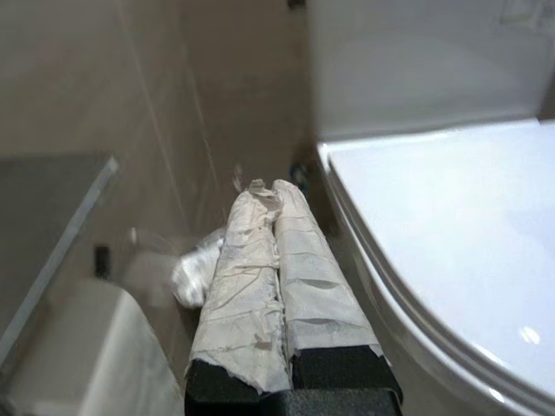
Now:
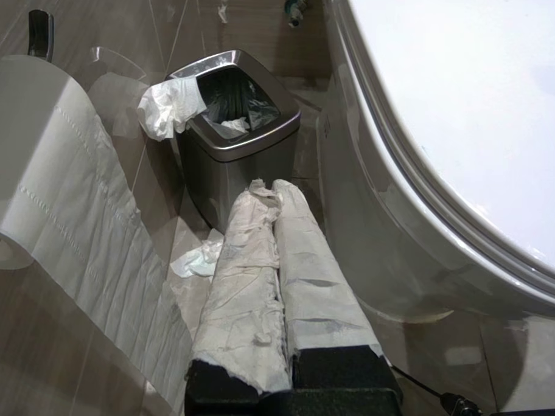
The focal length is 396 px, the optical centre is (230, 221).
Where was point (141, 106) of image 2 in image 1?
[173, 279]
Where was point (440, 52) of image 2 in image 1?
[422, 208]
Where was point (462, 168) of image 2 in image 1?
[463, 311]
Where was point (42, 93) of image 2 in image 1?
[104, 308]
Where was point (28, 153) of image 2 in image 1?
[96, 359]
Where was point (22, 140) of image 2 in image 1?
[91, 349]
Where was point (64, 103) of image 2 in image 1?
[120, 312]
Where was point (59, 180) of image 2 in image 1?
[117, 375]
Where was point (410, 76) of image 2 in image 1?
[400, 231]
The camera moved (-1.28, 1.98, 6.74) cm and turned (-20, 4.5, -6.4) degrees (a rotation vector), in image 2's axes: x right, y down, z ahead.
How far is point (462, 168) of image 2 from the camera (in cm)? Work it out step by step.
Same point in image 1: (463, 311)
Lens distortion: small
Corrected for the turn = (463, 311) rotated by (20, -4.5, 6.4) degrees = (414, 193)
Parallax in x = 414 - 462 = -48 px
Pixels from centre = 414 - 230 = 184 px
Depth = (focal length · move right - pixels from centre · move ahead) / parallax = (396 · (-1.28) - 184 · 6.74) / (-48) = (-506.88 - 1240.16) / (-48) = -1747.04 / (-48) = 36.4 cm
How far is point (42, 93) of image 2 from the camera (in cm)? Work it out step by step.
Same point in image 1: (104, 308)
Lens distortion: small
Corrected for the turn = (104, 308) rotated by (20, -4.5, 6.4) degrees = (69, 152)
Parallax in y = 152 - 93 = 59 px
Pixels from centre = 152 - 221 = -69 px
Depth = (focal length · move down - pixels from centre · move ahead) / parallax = (396 · 1.98 - (-69) · 6.74) / 59 = (784.08 - (-465.06)) / 59 = 1249.14 / 59 = 21.2 cm
